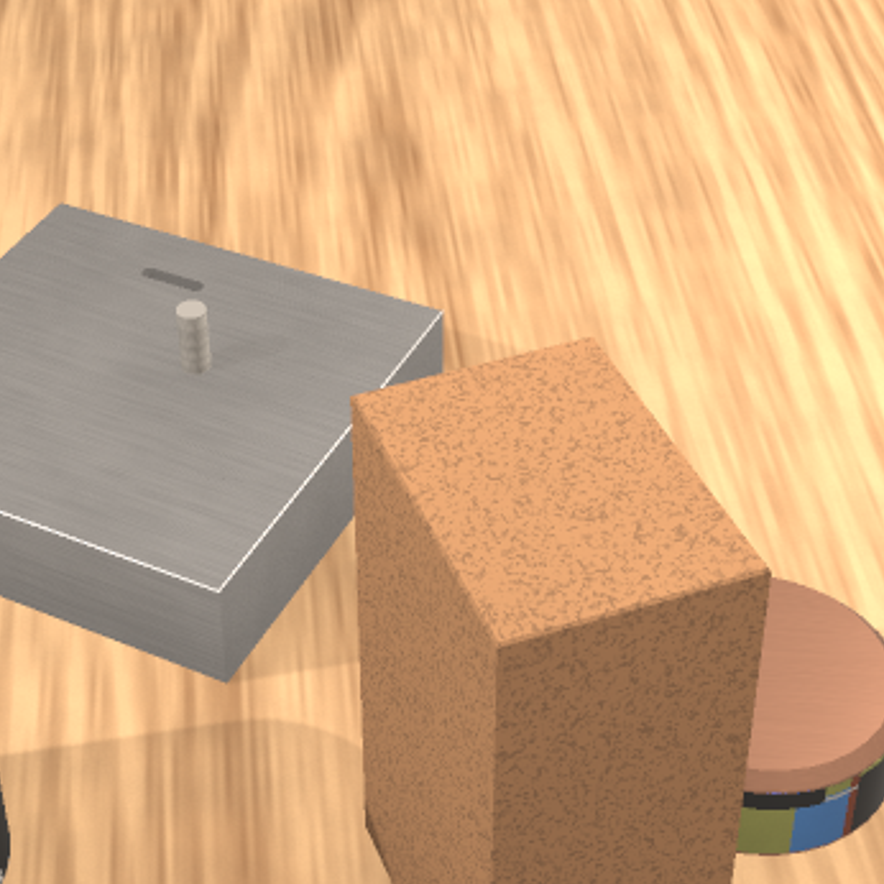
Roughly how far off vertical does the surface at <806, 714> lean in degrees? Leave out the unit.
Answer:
90
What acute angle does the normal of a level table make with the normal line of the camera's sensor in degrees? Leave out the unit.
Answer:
50
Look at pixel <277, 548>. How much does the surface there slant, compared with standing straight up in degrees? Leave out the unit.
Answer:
0
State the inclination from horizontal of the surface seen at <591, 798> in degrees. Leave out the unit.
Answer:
90
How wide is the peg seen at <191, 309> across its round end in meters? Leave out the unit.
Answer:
0.01
